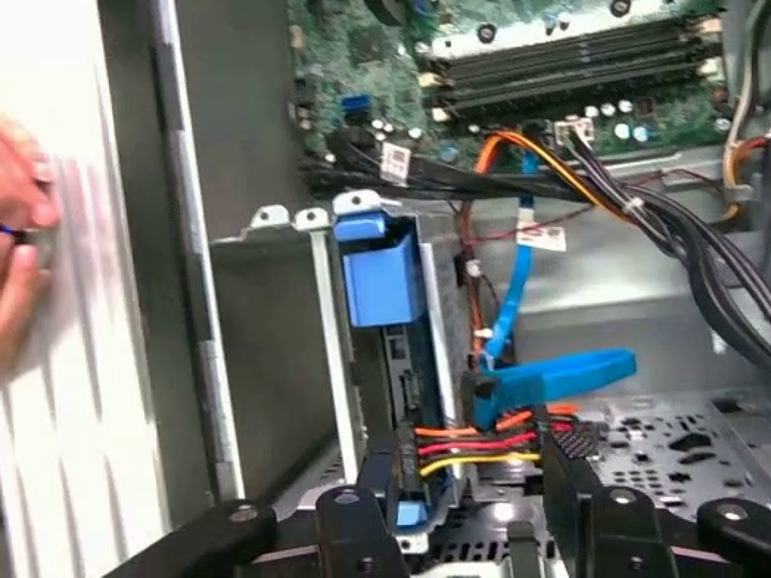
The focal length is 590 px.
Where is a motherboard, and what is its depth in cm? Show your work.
Position in the image: (466, 2)
Edge pixels: (289, 18), (718, 18)
Apparent size = 718 - 289 = 429 px
Actual size ~ 24.4 cm
Depth = focal length * actual size / apparent size = 590 * 24.4 / 429 = 33.6 cm
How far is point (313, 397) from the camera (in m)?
0.33
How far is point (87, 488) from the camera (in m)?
0.42
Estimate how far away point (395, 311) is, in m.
0.21
